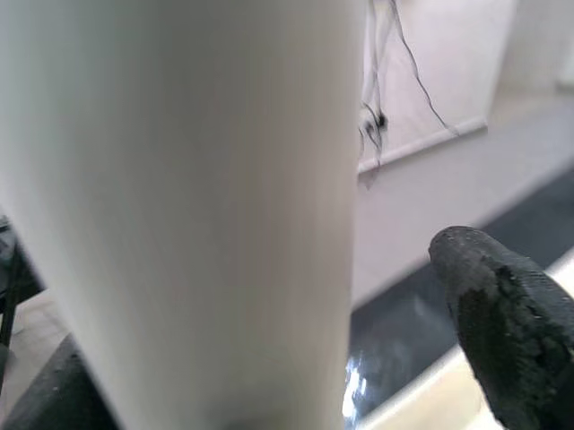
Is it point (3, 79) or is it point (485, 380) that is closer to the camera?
point (3, 79)

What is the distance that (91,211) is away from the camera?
0.049 metres

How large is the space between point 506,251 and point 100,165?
0.266 ft

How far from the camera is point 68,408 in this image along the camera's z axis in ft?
0.201

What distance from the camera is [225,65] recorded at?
0.143ft

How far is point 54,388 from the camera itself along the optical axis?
0.205ft

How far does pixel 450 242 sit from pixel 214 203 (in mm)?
62

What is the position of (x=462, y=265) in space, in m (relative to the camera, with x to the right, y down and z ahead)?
(0.038, 0.011, 0.080)

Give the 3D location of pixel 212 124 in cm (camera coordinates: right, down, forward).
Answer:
(-1.0, -1.1, 4.6)

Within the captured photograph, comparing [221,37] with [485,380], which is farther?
[485,380]

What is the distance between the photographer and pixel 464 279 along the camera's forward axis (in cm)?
7.7

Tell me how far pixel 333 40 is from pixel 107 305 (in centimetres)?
5.1

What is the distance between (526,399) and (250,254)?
0.175 ft

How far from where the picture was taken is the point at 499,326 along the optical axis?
6.7cm

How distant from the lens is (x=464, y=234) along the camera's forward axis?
0.088 meters

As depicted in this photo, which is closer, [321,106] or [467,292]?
[321,106]

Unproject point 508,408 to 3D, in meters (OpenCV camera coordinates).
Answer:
(0.039, 0.035, 0.065)

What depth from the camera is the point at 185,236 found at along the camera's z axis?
51 millimetres

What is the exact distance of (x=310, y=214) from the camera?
2.28 inches

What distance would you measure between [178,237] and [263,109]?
0.83 inches

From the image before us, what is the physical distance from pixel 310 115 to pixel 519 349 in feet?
0.178
